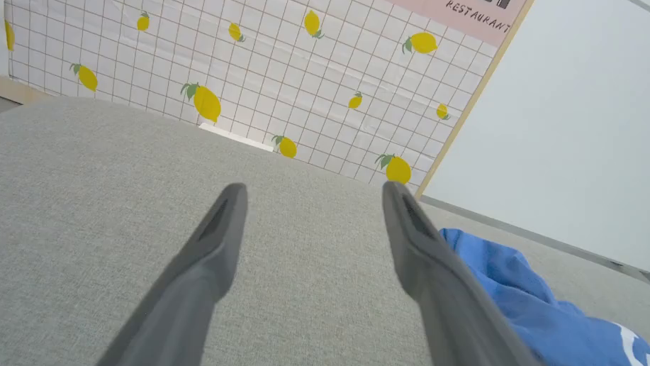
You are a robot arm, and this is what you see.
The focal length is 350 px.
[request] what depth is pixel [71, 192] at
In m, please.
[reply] From where the picture was taken, pixel [71, 192] is about 0.27 m away.
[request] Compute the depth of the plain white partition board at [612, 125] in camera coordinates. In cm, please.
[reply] The camera is separated from the plain white partition board at [612, 125] by 114 cm.
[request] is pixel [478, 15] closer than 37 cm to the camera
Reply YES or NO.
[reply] NO
